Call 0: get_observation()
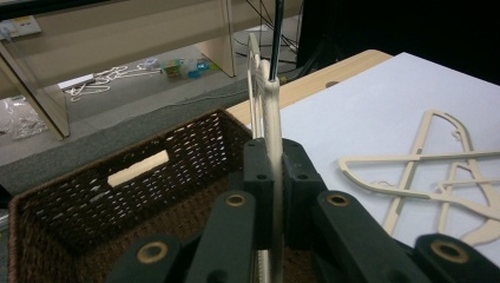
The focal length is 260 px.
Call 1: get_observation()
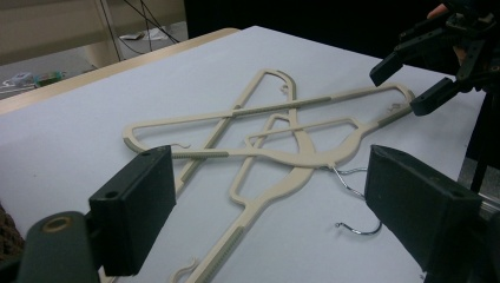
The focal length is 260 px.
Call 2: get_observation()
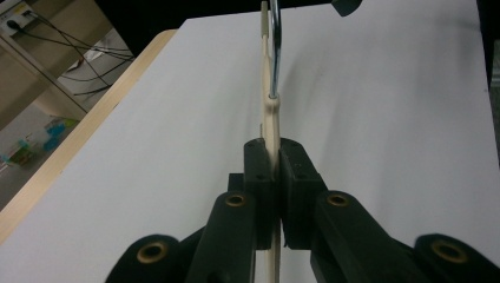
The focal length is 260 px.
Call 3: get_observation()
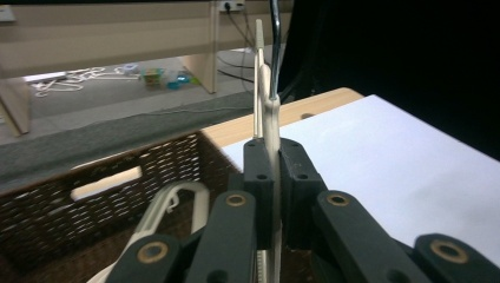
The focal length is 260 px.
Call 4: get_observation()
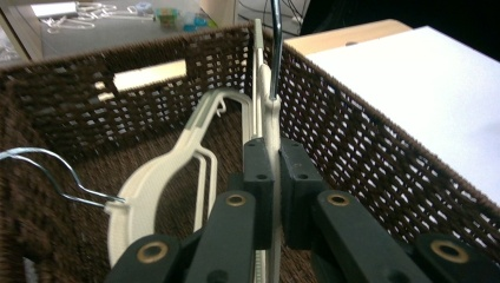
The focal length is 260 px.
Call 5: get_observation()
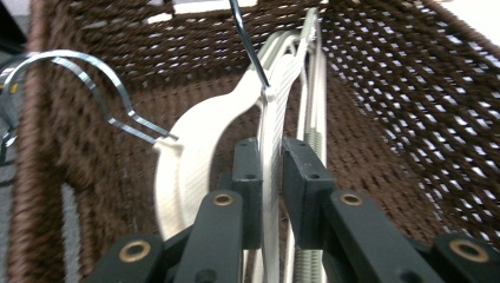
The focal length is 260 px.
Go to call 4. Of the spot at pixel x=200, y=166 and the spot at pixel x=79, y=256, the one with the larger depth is the spot at pixel x=200, y=166.
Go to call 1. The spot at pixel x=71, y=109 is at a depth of 363 mm.
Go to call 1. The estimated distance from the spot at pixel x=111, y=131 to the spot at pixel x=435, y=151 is 404 mm.
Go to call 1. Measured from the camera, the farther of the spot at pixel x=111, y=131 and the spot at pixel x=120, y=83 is the spot at pixel x=120, y=83.
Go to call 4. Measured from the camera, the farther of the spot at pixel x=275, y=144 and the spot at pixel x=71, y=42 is the spot at pixel x=71, y=42.
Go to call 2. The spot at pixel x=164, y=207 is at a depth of 286 mm.
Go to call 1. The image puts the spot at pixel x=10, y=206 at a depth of 238 mm.
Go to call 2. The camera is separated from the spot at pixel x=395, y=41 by 333 mm.
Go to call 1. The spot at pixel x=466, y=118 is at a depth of 361 mm.
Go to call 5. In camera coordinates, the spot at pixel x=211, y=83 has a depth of 281 mm.
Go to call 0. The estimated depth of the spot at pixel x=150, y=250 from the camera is 60 mm.
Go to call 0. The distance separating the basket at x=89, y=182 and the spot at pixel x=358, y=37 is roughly 1485 mm.
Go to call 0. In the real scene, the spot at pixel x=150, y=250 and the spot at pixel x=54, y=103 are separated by 1993 mm, point to point.
